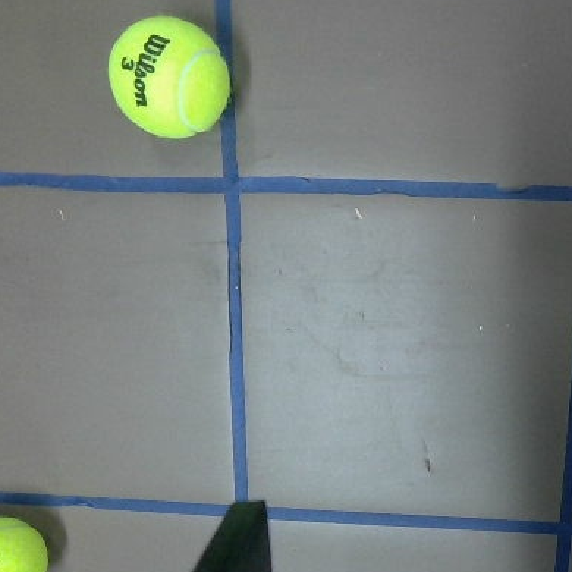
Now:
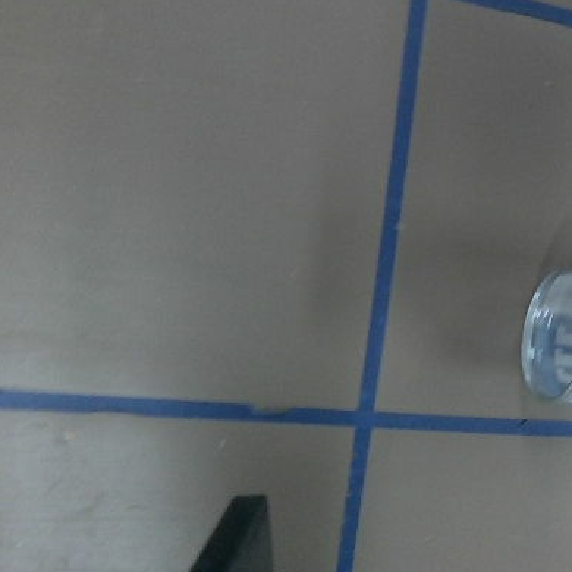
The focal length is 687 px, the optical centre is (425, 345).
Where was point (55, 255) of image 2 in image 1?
[342, 65]
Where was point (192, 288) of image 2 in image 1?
[445, 83]
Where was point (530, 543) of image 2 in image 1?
out of view
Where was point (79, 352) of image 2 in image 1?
[363, 144]
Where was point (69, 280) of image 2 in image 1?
[353, 85]
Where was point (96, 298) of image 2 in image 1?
[372, 98]
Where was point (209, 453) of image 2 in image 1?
[463, 227]
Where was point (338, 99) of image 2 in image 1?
out of view
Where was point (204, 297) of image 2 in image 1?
[454, 90]
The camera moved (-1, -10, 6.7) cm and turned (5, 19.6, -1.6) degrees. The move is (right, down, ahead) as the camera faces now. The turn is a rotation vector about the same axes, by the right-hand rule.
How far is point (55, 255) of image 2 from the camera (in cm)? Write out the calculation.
In image 1: (342, 65)
Lens distortion: small
With the camera's turn undone = (342, 65) rotated by (-5, -19.6, 1.6) degrees = (98, 102)
Parallax in y = 102 − 255 = -153 px
Pixels from centre = 102 − 345 = -243 px
Depth = (focal length × move down − pixels from centre × move ahead) / parallax = (687 × (-10) − (-243) × 6.7) / (-153) = (-6870 − (-1628.1)) / (-153) = -5241.9 / (-153) = 34.3 cm
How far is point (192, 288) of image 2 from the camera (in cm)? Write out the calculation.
In image 1: (445, 83)
Lens distortion: small
With the camera's turn undone = (445, 83) rotated by (-5, -19.6, 1.6) degrees = (212, 137)
Parallax in y = 137 − 288 = -151 px
Pixels from centre = 137 − 345 = -208 px
Depth = (focal length × move down − pixels from centre × move ahead) / parallax = (687 × (-10) − (-208) × 6.7) / (-151) = (-6870 − (-1393.6)) / (-151) = -5476.4 / (-151) = 36.3 cm
